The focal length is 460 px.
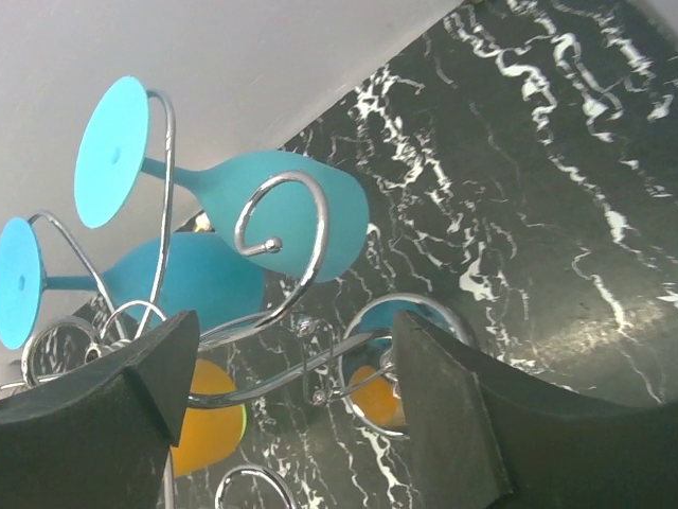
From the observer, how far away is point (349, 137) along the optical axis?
569 mm

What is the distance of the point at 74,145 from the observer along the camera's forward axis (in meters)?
0.507

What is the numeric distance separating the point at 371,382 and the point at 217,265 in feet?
0.791

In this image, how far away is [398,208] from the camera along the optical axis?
0.514 m

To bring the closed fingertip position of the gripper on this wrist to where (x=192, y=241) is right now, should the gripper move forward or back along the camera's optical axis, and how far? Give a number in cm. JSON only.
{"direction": "forward", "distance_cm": 15.4}

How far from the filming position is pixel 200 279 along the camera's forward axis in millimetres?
296

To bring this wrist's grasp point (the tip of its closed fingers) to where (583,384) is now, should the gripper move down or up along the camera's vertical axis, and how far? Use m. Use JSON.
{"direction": "down", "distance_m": 0.088}

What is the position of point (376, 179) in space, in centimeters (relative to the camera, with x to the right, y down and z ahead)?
(4.2, -8.6, 53.6)

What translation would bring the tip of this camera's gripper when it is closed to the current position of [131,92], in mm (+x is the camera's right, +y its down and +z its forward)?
(-77, -95, 60)

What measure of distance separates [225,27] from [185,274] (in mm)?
293

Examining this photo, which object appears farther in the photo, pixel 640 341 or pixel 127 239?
pixel 127 239

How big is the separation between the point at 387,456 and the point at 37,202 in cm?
52.2

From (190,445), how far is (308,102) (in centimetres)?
43.2

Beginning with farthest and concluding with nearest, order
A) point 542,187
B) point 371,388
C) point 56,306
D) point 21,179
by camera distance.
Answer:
point 56,306, point 21,179, point 371,388, point 542,187

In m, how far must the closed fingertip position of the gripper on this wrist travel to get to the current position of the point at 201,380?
0.216

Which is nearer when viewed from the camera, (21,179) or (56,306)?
(21,179)

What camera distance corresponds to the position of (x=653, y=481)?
47mm

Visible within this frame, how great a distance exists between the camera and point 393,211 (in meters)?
0.516

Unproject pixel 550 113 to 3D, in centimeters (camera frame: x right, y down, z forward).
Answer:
(19.9, -13.3, 45.1)

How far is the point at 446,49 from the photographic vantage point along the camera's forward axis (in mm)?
523

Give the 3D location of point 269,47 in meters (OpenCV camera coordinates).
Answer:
(-0.076, -0.225, 0.495)

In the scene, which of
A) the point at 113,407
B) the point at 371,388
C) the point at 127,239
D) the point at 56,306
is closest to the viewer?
the point at 113,407

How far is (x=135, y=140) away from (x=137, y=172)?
17 mm

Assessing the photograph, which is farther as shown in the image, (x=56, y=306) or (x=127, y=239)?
(x=56, y=306)

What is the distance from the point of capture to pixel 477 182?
0.474 metres

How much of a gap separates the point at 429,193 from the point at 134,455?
445 millimetres

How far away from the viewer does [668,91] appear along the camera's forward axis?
40.6 centimetres
